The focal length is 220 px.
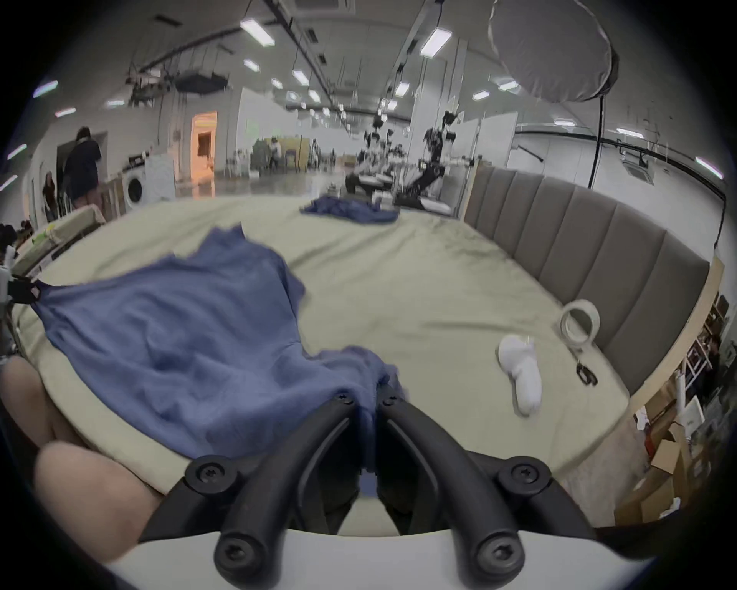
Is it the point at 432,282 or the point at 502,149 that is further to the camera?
the point at 502,149

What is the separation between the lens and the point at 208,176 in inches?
209.88

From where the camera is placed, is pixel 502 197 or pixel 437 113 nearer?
pixel 502 197

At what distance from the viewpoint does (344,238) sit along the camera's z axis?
0.571m

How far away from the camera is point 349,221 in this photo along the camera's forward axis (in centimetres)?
71.8

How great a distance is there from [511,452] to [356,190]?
4250mm

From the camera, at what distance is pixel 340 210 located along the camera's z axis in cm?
73.8

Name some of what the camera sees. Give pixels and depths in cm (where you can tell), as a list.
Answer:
- padded headboard (579, 240)
- tape roll (579, 322)
- white sock (519, 372): 24.6 cm
- cloth (179, 340)

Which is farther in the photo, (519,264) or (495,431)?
(519,264)

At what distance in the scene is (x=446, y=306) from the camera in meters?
0.380

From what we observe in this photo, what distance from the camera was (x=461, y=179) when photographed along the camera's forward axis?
3102mm

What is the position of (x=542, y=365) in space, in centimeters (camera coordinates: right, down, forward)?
(29.3, 11.9, 28.0)

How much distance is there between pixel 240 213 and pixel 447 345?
777 millimetres

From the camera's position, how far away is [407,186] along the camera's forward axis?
98.09 inches

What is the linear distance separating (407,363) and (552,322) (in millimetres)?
408

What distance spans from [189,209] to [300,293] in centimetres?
84.5

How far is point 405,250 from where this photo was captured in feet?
1.871

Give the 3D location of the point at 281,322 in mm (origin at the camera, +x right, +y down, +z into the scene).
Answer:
(-112, 34, 268)
